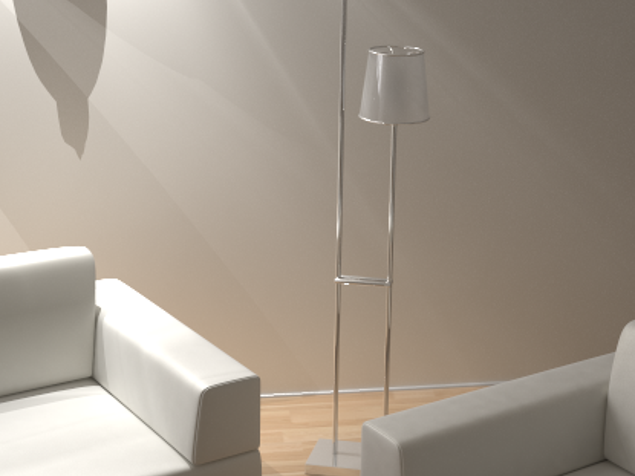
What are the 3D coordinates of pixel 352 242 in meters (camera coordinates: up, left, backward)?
(-0.01, -0.12, -4.59)

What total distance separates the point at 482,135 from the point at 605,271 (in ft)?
2.27

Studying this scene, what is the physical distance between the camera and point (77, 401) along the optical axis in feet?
12.3

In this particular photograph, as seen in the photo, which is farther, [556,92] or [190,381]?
[556,92]

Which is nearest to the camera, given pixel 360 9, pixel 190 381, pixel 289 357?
pixel 190 381

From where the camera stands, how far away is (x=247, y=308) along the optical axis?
4617 mm

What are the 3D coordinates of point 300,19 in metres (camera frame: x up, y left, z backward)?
(0.71, 0.05, -4.34)

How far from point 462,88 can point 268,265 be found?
0.88m

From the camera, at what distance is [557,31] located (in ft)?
14.6

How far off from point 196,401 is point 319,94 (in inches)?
54.6

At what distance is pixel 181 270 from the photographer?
455cm

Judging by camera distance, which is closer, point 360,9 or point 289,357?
point 360,9

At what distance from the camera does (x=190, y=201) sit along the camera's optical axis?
14.7 ft

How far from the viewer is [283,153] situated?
447cm

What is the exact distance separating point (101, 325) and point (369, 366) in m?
1.19

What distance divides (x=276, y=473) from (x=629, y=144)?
1639 mm

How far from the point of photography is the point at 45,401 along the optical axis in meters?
3.73

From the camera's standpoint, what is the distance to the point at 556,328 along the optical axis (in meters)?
4.77

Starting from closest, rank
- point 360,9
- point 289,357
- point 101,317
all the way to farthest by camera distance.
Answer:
1. point 101,317
2. point 360,9
3. point 289,357

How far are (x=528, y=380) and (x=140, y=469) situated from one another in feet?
3.20

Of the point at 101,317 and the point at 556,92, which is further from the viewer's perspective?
the point at 556,92

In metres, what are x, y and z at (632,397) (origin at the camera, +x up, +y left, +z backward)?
(-0.39, -0.78, -3.28)

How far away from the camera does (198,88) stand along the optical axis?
437cm
